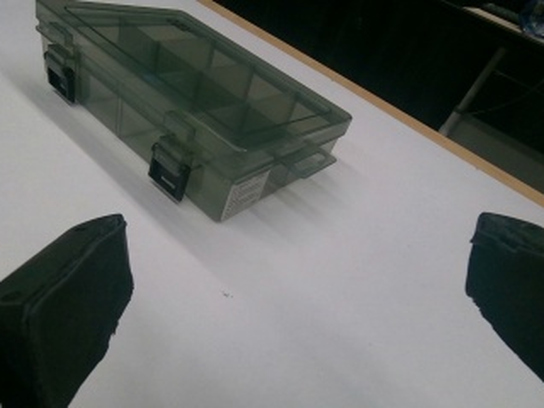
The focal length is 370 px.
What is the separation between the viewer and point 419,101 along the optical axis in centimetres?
203.0

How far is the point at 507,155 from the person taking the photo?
1549 mm

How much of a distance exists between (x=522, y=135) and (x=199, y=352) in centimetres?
193.5

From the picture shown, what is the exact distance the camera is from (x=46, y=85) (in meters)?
0.266

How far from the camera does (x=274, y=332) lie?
174mm

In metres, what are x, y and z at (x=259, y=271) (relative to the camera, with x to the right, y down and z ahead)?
(-0.007, 0.036, 0.199)

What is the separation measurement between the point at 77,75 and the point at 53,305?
0.756ft

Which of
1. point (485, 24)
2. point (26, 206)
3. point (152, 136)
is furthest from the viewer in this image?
point (485, 24)

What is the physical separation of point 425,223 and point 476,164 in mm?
233

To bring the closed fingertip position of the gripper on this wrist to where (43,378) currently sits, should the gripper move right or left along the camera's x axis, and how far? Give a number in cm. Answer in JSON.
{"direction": "left", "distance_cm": 4.3}

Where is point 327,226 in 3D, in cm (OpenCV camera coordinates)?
(3.7, 1.5, 24.6)

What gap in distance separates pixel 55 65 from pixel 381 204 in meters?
0.251

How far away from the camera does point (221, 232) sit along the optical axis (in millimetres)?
211

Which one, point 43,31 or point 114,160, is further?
point 43,31

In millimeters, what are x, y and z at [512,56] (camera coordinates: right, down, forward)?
(933, -571, 1439)

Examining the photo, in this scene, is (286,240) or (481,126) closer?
(286,240)

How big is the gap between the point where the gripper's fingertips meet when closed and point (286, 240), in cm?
11.1

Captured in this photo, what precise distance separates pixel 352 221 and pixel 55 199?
184mm

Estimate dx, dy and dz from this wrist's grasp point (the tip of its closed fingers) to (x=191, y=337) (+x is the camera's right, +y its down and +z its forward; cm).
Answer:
(-4.2, 4.9, 4.6)

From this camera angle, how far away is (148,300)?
16.5cm

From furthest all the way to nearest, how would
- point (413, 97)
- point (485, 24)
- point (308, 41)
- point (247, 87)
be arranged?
point (413, 97) > point (308, 41) > point (485, 24) > point (247, 87)

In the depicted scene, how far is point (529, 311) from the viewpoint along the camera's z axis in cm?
7.2

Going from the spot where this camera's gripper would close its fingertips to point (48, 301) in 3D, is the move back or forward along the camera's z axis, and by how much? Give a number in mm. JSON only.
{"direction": "back", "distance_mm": 55}

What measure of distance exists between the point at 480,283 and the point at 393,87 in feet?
7.136

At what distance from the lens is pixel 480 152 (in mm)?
1601

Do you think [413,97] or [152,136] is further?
[413,97]

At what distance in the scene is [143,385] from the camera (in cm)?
13.9
